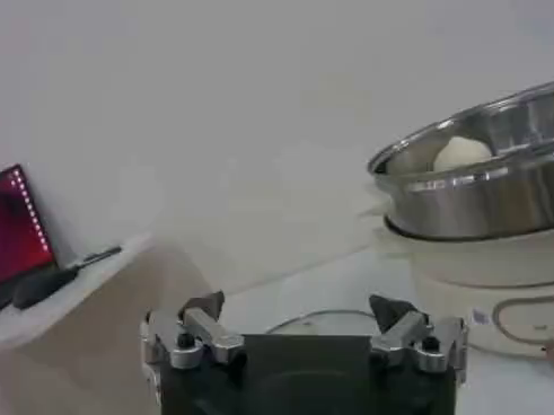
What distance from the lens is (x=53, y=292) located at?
61.7 cm

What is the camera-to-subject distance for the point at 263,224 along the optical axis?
80.4cm

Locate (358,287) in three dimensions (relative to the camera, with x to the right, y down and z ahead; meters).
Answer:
(0.143, 0.140, 0.654)

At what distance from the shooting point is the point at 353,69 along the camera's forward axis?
2.260 feet

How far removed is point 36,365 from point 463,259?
3.556 ft

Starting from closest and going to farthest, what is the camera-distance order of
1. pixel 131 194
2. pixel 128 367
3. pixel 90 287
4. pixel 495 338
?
pixel 495 338, pixel 90 287, pixel 131 194, pixel 128 367

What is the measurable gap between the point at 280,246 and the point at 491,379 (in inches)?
19.56

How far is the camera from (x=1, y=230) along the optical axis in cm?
84.4

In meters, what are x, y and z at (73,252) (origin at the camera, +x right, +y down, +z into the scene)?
(-0.478, 0.105, 0.874)

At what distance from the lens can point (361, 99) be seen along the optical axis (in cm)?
70.2

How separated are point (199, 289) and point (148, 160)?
0.31m

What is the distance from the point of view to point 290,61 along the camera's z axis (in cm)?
70.1

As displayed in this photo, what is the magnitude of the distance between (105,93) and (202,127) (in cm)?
21.5

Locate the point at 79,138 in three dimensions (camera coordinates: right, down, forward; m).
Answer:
(-0.426, -0.150, 0.801)

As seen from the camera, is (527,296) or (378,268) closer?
(527,296)

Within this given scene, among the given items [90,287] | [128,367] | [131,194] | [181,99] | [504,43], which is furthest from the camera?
[128,367]

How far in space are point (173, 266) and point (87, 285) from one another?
28.4cm

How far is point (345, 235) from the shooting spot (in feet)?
2.58

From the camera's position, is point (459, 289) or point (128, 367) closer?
point (459, 289)

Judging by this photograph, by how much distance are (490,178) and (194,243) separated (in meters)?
0.65

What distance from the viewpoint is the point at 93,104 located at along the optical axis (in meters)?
0.78

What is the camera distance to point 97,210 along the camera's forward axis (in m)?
0.84
